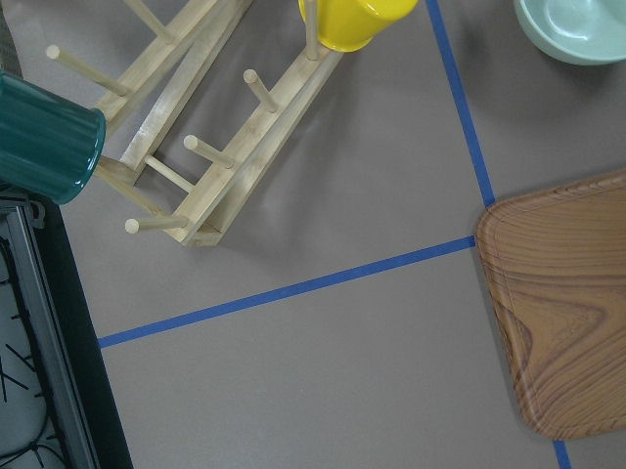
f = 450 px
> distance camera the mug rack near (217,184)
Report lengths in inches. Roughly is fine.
14 inches
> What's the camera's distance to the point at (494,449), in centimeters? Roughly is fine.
41 centimeters
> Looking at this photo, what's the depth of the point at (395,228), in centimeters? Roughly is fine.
42 centimeters
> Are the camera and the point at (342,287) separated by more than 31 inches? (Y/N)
N
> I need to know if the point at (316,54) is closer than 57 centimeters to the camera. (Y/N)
Y
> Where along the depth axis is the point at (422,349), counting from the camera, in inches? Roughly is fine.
16 inches
